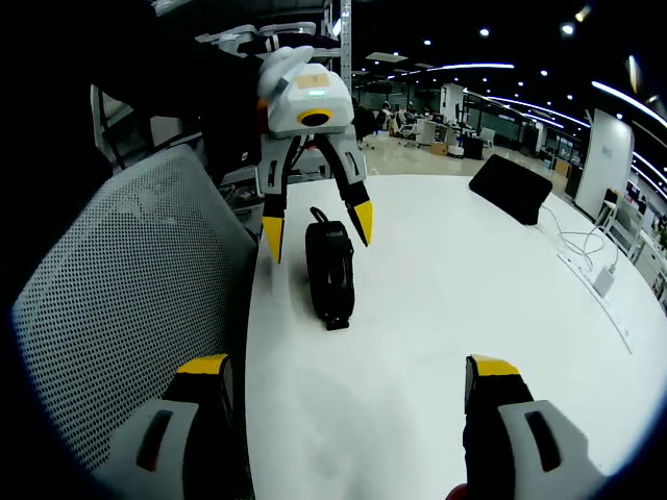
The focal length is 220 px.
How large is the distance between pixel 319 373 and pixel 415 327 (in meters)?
0.110

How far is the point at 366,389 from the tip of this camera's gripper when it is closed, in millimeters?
73

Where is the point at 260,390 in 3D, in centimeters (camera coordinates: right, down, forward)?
(-7.5, 12.3, 16.6)

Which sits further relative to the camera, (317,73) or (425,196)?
(425,196)

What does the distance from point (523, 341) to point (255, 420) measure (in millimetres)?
295

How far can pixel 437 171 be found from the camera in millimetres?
2964

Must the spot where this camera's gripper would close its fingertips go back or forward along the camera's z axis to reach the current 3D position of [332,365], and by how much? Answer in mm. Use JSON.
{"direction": "forward", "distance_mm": 64}

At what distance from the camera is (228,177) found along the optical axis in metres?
0.939

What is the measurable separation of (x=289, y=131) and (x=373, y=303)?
0.200m

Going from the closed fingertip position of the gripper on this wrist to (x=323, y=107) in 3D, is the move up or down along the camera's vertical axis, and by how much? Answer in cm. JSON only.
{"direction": "up", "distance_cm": 17.6}

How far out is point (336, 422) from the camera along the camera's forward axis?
5.71 inches

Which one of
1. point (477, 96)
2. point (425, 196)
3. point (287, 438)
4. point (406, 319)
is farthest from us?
point (477, 96)

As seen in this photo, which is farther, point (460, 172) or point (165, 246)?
point (460, 172)

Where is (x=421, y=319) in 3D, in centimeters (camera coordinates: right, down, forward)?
(8.7, 7.0, 22.7)

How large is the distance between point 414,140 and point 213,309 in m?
5.289

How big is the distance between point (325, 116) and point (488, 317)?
0.898 ft

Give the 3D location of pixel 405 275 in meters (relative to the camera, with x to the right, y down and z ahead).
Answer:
(0.084, 0.026, 0.282)

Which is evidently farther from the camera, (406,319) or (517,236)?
(517,236)

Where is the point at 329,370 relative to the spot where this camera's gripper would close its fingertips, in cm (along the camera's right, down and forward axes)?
(-1.5, 4.4, 6.0)

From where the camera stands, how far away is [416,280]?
27.4cm

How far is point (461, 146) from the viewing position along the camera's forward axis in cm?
410.3

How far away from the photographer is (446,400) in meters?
0.151

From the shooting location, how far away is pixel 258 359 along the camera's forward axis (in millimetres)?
191

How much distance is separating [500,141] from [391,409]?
6665 mm

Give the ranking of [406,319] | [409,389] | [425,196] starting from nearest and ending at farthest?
[409,389] → [406,319] → [425,196]

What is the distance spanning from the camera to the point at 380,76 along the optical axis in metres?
4.493

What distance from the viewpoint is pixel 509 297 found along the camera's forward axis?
0.780ft
